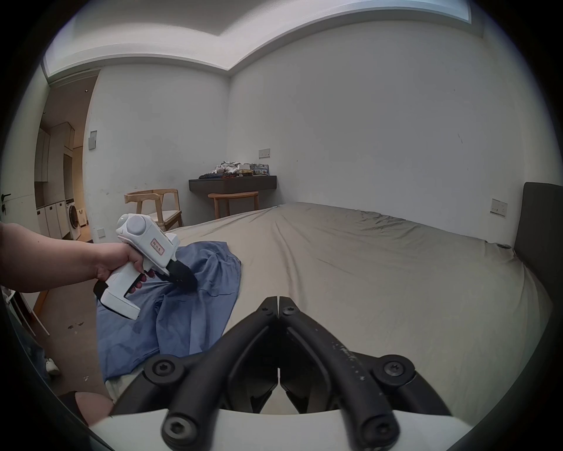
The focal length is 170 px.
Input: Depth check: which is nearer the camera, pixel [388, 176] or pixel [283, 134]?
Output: Pixel [388, 176] is the nearer one.
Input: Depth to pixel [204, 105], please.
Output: It's 171 cm away.
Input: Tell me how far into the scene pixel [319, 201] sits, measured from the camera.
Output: About 143 cm.
